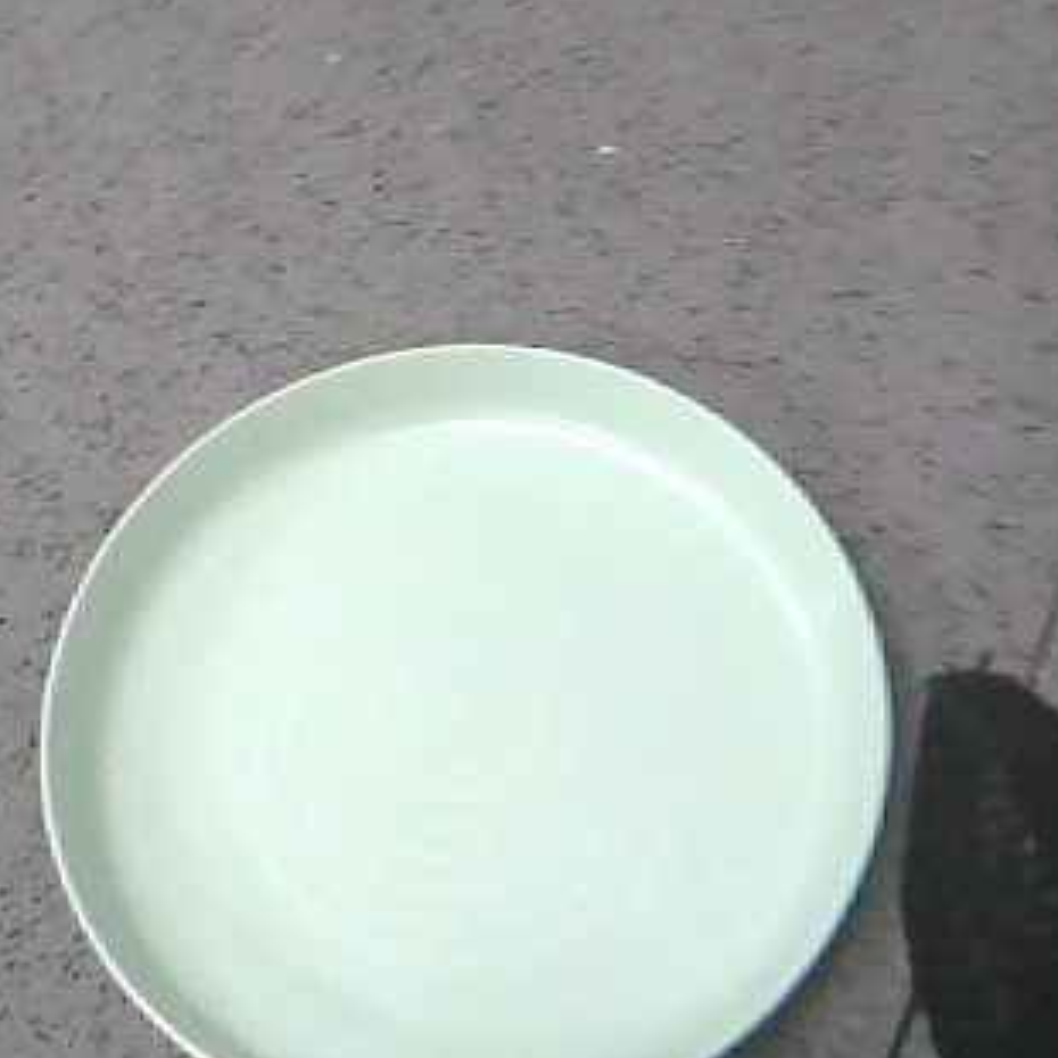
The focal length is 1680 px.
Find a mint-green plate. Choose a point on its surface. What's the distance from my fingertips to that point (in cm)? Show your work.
Where the fingertips would meet: at (457, 782), depth: about 12.0 cm
Mint-green plate: at (469, 701), depth: about 39.1 cm
Ahead = object depth - fingertip depth = 39.1 - 12.0 = 27.1 cm
Right of the fingertips: about 0.3 cm
Down from the fingertips: about 4.9 cm
Distance = sqrt(ahead^2 + right^2 + down^2) = sqrt(27.1^2 + 0.3^2 + 4.9^2) = 27.5 cm
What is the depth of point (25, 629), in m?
0.413
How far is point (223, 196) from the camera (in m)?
0.497
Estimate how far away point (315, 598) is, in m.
0.409
